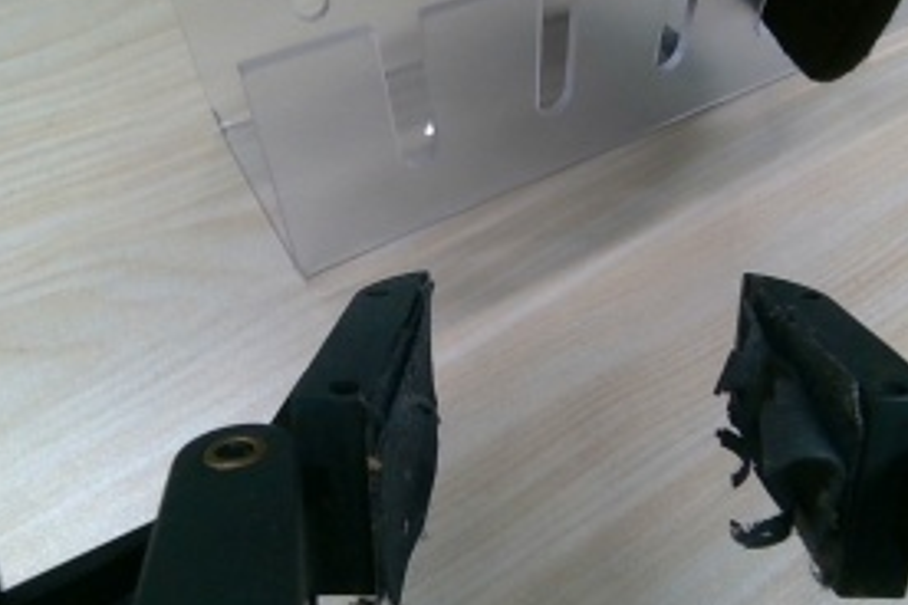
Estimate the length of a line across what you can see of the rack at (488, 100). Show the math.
True size ≈ 17.2 cm
Edge pixels: (205, 87), (761, 87)
Size in pixels = 761 − 205 = 556 px
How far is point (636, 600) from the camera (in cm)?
14.7
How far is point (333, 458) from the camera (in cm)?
7.4
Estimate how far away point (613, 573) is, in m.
0.150
